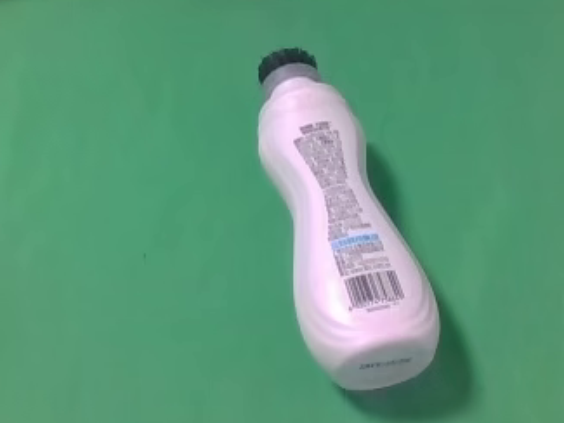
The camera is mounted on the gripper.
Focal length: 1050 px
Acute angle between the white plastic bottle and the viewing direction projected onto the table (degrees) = 16
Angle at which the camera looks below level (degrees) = 54
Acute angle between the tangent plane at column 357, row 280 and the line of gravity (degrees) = 86
